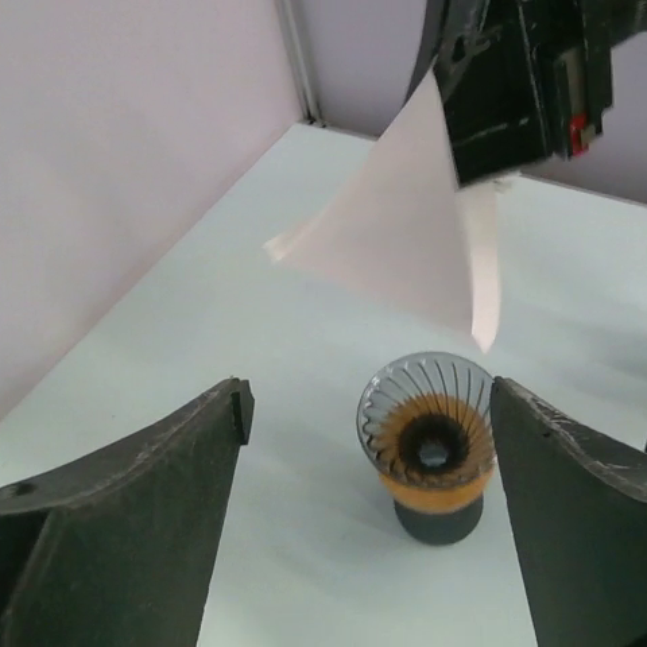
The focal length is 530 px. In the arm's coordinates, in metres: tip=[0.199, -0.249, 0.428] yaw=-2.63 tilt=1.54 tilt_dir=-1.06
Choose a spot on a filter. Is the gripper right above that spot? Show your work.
Filter: pixel (423, 417)
Spot straight below the gripper: (433, 624)
Offset right in the image ≈ 0.009 m
Offset up in the image ≈ 0.133 m
Image right, in the arm's axes = (cos(yaw), sin(yaw)) = (cos(-2.63), sin(-2.63)) = (-0.872, -0.490)
Image up, in the arm's axes = (-sin(yaw), cos(yaw)) = (0.490, -0.872)
Move = offset right × image right + offset up × image up = 0.009 × (-0.872, -0.490) + 0.133 × (0.490, -0.872) = (0.057, -0.120) m
New position = tip + move = (0.199, -0.249) + (0.057, -0.120) = (0.256, -0.369) m
Length of the move = √(0.057² + (-0.120)²) = 0.133 m
Lined up (within 0.02 m)? 0.133 ≥ 0.02, so no
